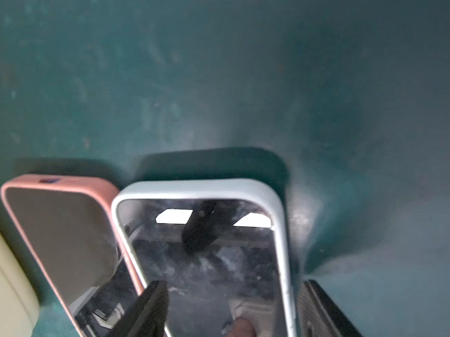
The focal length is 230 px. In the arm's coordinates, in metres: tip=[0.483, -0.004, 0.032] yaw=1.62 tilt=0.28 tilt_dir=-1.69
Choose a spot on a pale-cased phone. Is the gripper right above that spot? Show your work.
Pale-cased phone: at (204, 249)
Going straight down, the gripper lands at: (232, 281)
Error right in the picture: about -0.011 m
Error up in the picture: about 0.015 m
Picture right, in the arm's axes = (cos(yaw), sin(yaw)) = (cos(1.62), sin(1.62)) = (-0.049, 0.999)
Picture up, in the arm's axes = (-sin(yaw), cos(yaw)) = (-0.999, -0.049)
Move = error right * picture right + error up * picture up = -0.011 * (-0.049, 0.999) + 0.015 * (-0.999, -0.049) = (-0.014, -0.012) m
Goal = tip + move = (0.483, -0.004) + (-0.014, -0.012) = (0.469, -0.016) m
Length of the move = sqrt((-0.014)^2 + (-0.012)^2) = 0.018 m
Lined up (within 0.02 m)? 0.018 < 0.02, so yes
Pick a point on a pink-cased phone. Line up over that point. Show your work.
Pink-cased phone: at (63, 235)
Going straight down, the gripper lands at: (232, 281)
Error right in the picture: about -0.095 m
Error up in the picture: about 0.002 m
Picture right, in the arm's axes = (cos(yaw), sin(yaw)) = (cos(1.62), sin(1.62)) = (-0.049, 0.999)
Picture up, in the arm's axes = (-sin(yaw), cos(yaw)) = (-0.999, -0.049)
Move = error right * picture right + error up * picture up = -0.095 * (-0.049, 0.999) + 0.002 * (-0.999, -0.049) = (0.003, -0.095) m
Goal = tip + move = (0.483, -0.004) + (0.003, -0.095) = (0.486, -0.099) m
Length of the move = sqrt(0.003^2 + (-0.095)^2) = 0.095 m
Already lined up (within 0.02 m)? 0.095 >= 0.02, so no
